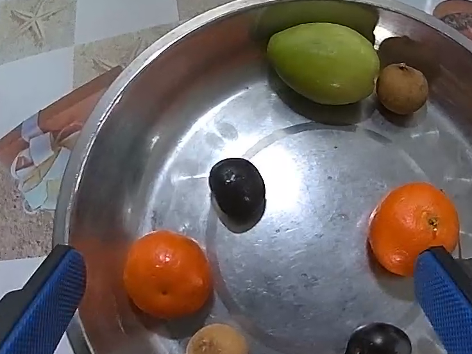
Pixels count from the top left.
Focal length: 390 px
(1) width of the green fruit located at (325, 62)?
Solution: Roughly 52 millimeters
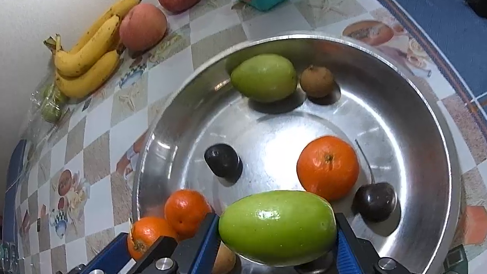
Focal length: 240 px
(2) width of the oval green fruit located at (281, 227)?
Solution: Roughly 34 millimeters
